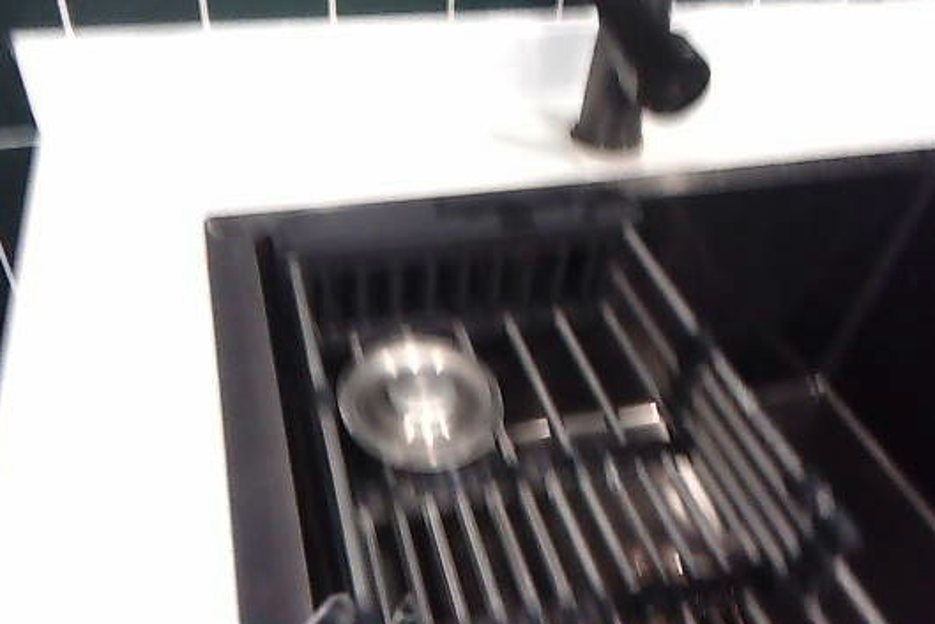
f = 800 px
The round shiny metal strainer located at x=419, y=400 width? Answer in centimeters. Tell me briefly.
Just about 8.7 centimetres.

What's the range from the camera to the round shiny metal strainer located at x=419, y=400? Answer in centimeters. Answer in a sentence.
The round shiny metal strainer located at x=419, y=400 sits about 41.4 centimetres away.

Judging from the image, how far is the faucet located at x=633, y=34 from the sink located at x=235, y=414? Answer in centimeters. Tell me briefly.
About 27.3 centimetres apart.

